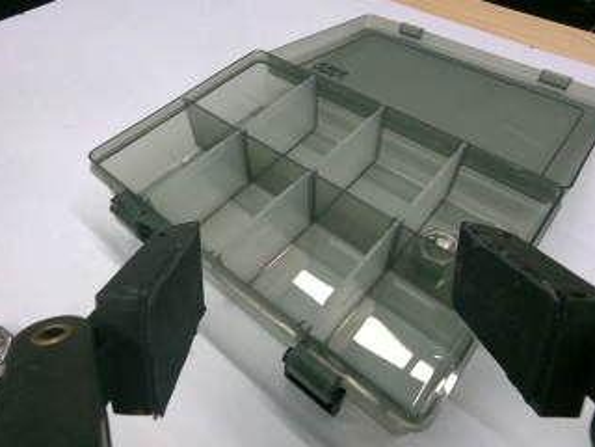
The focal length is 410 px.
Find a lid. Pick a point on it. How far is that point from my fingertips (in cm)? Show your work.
Where the fingertips would meet: at (325, 246), depth: about 11.2 cm
Lid: at (515, 108), depth: about 27.5 cm
Ahead = object depth - fingertip depth = 27.5 - 11.2 = 16.3 cm
Right of the fingertips: about 14.4 cm
Down from the fingertips: about -8.4 cm
Straight-line distance = sqrt(ahead^2 + right^2 + down^2) = sqrt(16.3^2 + 14.4^2 + (-8.4)^2) = 23.3 cm
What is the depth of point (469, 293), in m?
0.093
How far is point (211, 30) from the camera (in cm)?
36.5
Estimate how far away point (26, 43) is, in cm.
36.2
